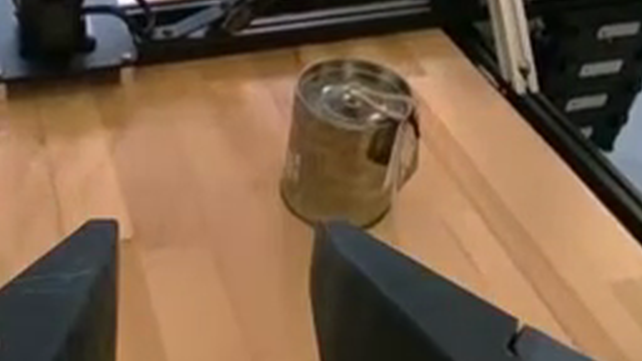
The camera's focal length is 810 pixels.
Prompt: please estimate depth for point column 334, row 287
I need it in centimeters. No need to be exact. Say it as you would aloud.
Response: Ten centimetres

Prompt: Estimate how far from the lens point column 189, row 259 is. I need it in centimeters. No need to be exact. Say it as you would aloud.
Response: Fifty-three centimetres

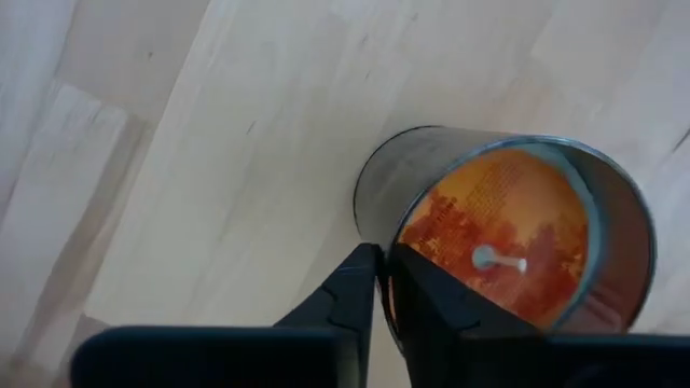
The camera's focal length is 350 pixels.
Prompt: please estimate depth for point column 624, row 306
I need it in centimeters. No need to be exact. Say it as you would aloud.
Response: Eleven centimetres

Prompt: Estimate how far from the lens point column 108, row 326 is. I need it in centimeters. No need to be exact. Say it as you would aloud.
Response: Eighteen centimetres

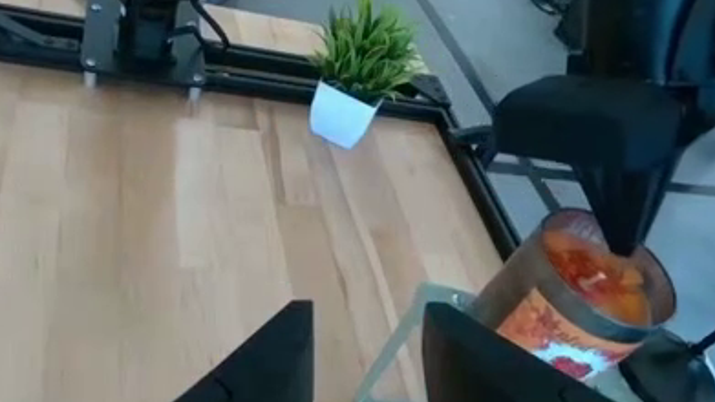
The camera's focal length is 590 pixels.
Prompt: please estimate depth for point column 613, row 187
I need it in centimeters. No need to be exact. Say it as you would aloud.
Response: Thirty centimetres

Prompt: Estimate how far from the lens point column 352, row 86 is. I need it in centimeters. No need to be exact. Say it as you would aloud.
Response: Sixty-two centimetres

